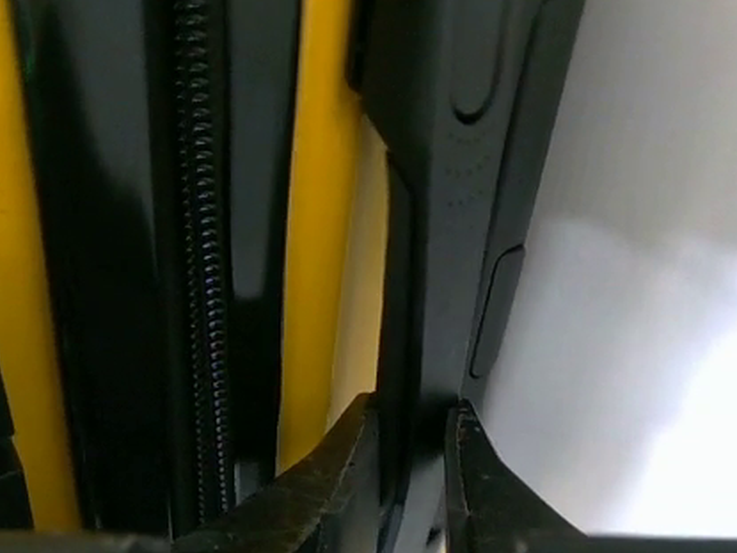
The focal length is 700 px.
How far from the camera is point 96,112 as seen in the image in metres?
0.12

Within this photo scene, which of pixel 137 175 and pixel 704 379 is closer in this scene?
pixel 137 175

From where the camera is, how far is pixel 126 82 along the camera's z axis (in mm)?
121

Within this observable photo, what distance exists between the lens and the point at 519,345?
0.22 meters

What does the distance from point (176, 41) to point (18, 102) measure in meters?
0.03

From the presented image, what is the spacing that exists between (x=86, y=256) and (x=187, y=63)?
0.142 ft

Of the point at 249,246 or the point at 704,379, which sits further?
the point at 704,379

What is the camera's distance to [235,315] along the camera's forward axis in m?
0.14

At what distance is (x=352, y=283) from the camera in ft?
0.49

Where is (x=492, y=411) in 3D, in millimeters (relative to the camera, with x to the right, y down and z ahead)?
(42, 46, 232)

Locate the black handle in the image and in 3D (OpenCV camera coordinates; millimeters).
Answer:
(462, 118), at (16, -26, 116)

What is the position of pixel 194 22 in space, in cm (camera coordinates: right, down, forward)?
(-2.7, -3.9, 11.5)

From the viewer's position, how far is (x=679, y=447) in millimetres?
180

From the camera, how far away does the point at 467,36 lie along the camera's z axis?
0.361 ft

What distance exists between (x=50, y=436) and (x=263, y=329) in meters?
0.05

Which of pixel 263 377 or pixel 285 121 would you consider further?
pixel 263 377

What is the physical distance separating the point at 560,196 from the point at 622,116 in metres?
0.03

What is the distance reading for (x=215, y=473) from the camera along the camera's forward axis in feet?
0.51
